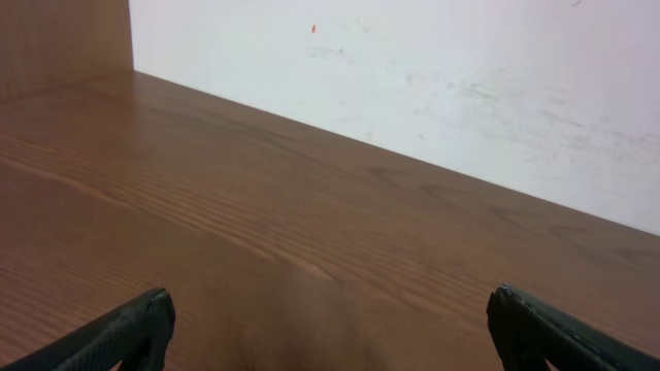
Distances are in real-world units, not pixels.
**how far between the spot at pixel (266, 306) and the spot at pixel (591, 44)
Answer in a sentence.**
In the real scene, the spot at pixel (266, 306) and the spot at pixel (591, 44) are separated by 55.6 cm, point to point.

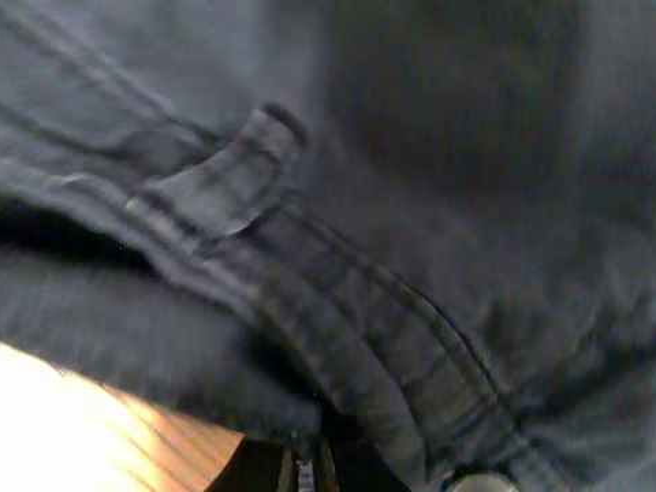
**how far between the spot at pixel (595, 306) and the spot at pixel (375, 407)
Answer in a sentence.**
In the real scene, the spot at pixel (595, 306) and the spot at pixel (375, 407) are separated by 6.9 cm, point to point.

